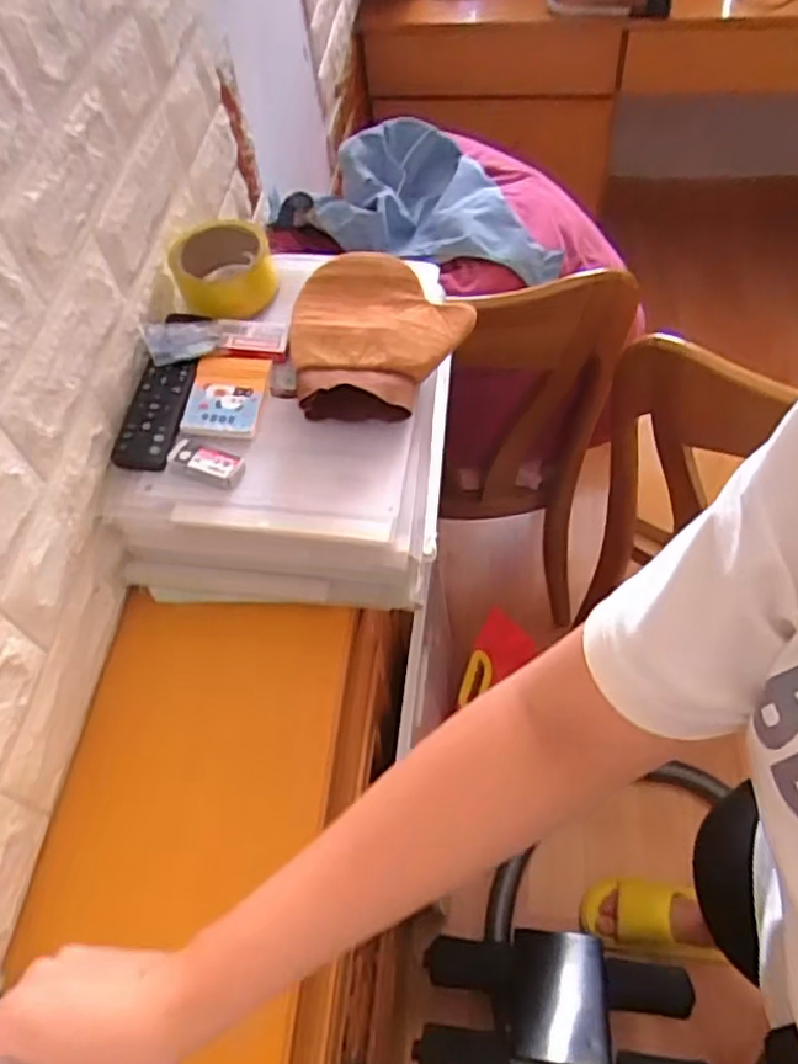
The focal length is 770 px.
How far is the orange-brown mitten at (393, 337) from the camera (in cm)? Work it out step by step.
Endpoints: (288, 329), (473, 327)
Actual size ≈ 16.6 cm
Size in the image = √((473 - 288)² + (329 - 327)²) = 185 px
Depth = focal length × actual size / size in the image = 770 × 16.6 / 185 = 69.1 cm
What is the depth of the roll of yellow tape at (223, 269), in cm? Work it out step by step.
Endpoints: (168, 269), (276, 269)
Actual size ≈ 10.6 cm
Size in the image = 276 - 168 = 108 px
Depth = focal length × actual size / size in the image = 770 × 10.6 / 108 = 75.6 cm
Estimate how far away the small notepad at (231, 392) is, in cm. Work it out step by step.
Endpoints: (181, 432), (270, 361)
Actual size ≈ 9.9 cm
Size in the image = √((270 - 181)² + (432 - 361)²) = 114 px
Depth = focal length × actual size / size in the image = 770 × 9.9 / 114 = 66.9 cm
